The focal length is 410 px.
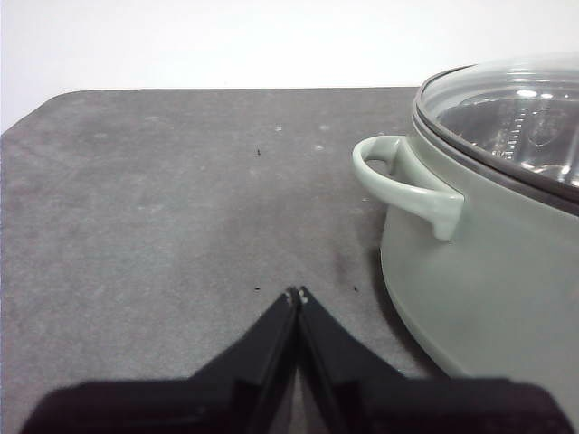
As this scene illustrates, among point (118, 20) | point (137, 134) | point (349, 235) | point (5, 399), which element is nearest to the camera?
point (5, 399)

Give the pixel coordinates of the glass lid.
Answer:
(516,108)

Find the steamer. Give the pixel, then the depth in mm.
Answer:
(479, 272), 185 mm

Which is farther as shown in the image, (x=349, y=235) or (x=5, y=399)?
(x=349, y=235)

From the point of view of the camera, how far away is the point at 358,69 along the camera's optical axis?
758 millimetres

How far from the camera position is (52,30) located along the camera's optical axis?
2.234 ft

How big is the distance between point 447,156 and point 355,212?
21.2 cm

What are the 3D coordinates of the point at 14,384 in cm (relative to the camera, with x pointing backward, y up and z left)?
(-24.1, -9.8, 16.5)

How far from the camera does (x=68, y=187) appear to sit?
440 millimetres

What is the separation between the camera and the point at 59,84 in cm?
73.0

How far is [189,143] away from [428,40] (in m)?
0.478

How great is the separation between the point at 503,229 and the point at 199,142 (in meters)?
0.443

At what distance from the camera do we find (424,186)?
200 millimetres

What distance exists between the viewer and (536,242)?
16.0 cm

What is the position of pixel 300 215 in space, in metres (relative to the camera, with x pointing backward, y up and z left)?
(-0.395, 0.002, -0.004)

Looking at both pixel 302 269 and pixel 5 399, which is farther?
pixel 302 269

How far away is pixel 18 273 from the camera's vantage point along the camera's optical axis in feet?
1.060

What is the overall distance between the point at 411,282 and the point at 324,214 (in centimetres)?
17.0

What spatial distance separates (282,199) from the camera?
1.384 feet
